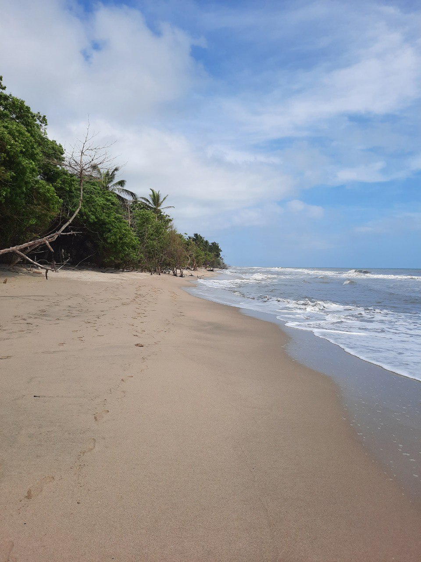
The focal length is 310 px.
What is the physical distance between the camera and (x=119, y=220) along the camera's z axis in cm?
2067

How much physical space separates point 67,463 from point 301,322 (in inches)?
320

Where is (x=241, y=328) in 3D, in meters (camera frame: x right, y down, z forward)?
(0.78, 1.19, 7.75)

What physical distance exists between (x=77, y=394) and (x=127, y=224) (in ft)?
66.8

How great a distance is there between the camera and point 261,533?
1.76m

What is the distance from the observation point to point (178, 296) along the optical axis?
13.7 m

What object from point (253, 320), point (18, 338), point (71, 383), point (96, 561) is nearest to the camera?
point (96, 561)

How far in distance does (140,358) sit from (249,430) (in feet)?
6.88

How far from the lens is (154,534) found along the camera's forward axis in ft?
5.52

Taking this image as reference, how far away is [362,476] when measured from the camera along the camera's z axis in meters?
2.37

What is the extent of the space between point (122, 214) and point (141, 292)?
51.2 feet

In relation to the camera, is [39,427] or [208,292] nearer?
[39,427]

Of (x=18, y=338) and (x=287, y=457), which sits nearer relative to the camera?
(x=287, y=457)

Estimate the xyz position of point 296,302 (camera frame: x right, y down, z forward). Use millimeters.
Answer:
(4101, 1012, 14773)

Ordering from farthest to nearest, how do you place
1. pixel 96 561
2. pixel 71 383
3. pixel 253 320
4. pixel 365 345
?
pixel 253 320 > pixel 365 345 > pixel 71 383 > pixel 96 561

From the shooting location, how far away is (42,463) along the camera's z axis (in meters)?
2.10

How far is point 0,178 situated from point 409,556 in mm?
13876

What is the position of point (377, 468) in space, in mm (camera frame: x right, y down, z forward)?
(1336, 1497, 2479)

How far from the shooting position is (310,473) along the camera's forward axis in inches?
91.7

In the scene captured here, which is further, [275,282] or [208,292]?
[275,282]

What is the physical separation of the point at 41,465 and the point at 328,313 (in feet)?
35.7

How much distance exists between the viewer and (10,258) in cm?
1557

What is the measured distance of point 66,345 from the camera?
462cm
